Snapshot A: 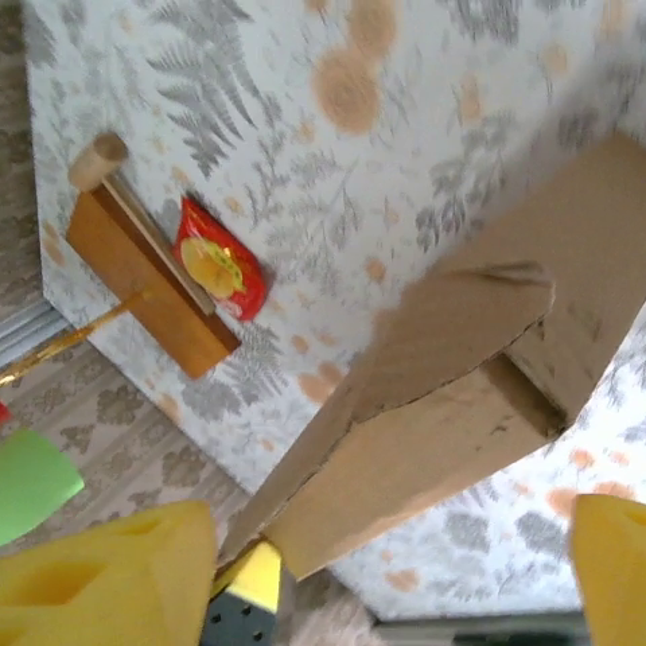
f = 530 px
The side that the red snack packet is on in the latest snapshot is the left.
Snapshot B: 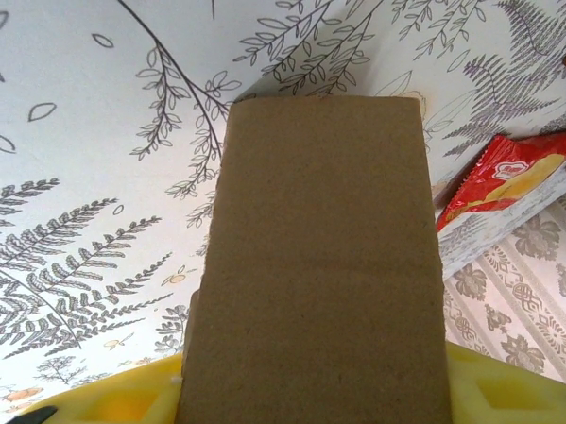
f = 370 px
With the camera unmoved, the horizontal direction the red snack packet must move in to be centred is left.
